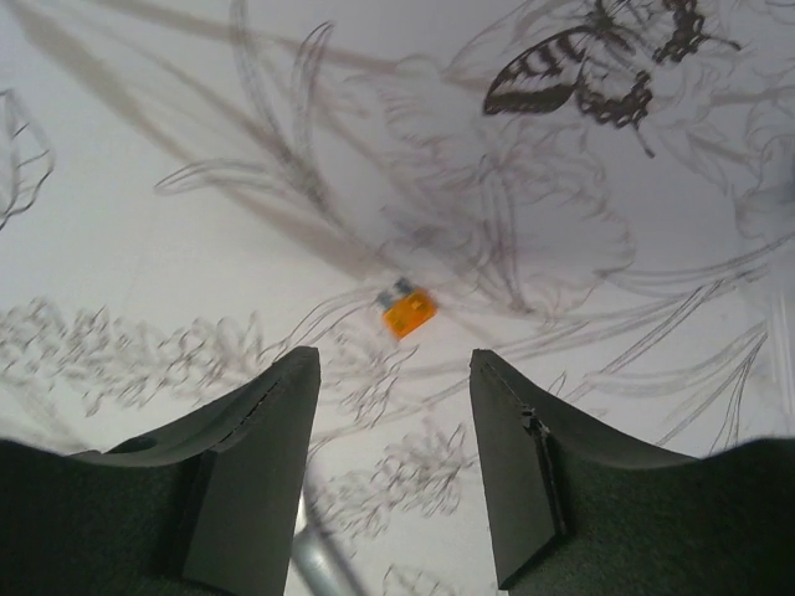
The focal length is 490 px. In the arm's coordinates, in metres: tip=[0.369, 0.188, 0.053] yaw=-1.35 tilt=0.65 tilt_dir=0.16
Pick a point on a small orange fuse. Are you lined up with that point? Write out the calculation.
Small orange fuse: at (406, 304)
Going straight down, the gripper lands at: (382, 320)
Offset right in the image ≈ 0.010 m
Offset up in the image ≈ 0.006 m
Image right, in the arm's axes = (cos(yaw), sin(yaw)) = (cos(-1.35), sin(-1.35)) = (0.219, -0.976)
Image up, in the arm's axes = (-sin(yaw), cos(yaw)) = (0.976, 0.219)
Move = offset right × image right + offset up × image up = 0.010 × (0.219, -0.976) + 0.006 × (0.976, 0.219) = (0.008, -0.008) m
Target = tip + move = (0.369, 0.188) + (0.008, -0.008) = (0.377, 0.180) m
Distance to move = √(0.008² + (-0.008)²) = 0.011 m
Lined up (within 0.02 m)? 0.011 < 0.02, so yes
